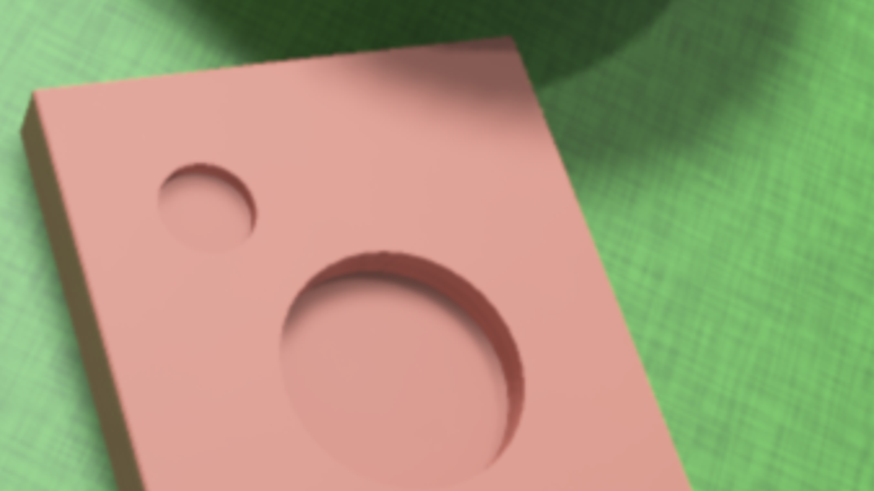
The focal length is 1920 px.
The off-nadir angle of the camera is 34°.
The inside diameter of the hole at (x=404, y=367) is 0.05 metres.
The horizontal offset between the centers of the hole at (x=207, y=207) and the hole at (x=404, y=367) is 0.05 metres.
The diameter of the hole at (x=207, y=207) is 0.02 metres.
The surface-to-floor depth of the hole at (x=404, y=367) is 0.01 metres.
